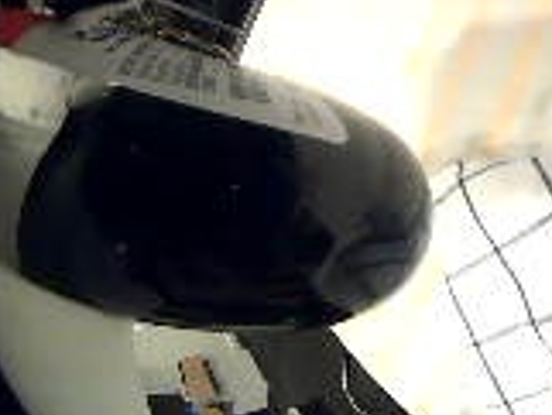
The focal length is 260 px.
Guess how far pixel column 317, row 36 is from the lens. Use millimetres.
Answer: 469 millimetres.
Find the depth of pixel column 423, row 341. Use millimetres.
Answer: 233 millimetres.
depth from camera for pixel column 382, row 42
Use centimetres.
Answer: 29.3 centimetres.
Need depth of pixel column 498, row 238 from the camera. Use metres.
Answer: 0.128 metres.
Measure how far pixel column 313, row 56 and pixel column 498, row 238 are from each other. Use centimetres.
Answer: 47.5 centimetres.
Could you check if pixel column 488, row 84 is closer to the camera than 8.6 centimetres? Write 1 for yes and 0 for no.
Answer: 0
